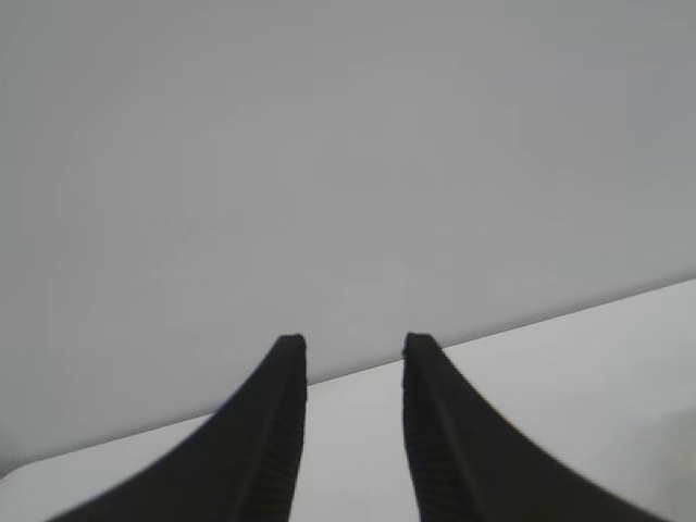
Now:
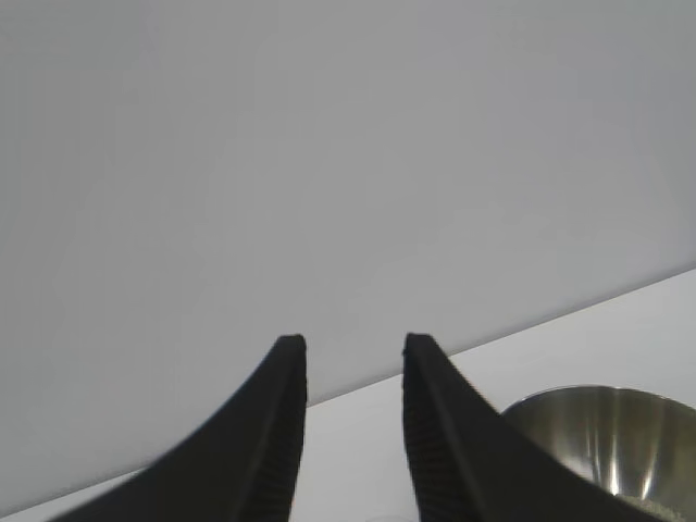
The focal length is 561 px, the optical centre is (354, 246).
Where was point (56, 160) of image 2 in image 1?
out of view
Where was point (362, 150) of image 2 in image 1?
out of view
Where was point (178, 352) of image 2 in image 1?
[308, 255]
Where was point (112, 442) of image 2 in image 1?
[235, 352]
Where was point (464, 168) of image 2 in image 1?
out of view
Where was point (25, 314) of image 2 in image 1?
[132, 203]
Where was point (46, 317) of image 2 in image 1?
[156, 207]
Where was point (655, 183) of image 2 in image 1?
out of view
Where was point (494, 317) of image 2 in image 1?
out of view
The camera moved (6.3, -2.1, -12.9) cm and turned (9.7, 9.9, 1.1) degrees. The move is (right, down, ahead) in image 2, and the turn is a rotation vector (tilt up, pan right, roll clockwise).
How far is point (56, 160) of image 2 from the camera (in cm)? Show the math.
Same point in image 1: out of view, so can't triangulate
Depth ≈ 45.3 cm
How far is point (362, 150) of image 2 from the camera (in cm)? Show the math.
Same point in image 1: out of view, so can't triangulate
Depth ≈ 53.1 cm
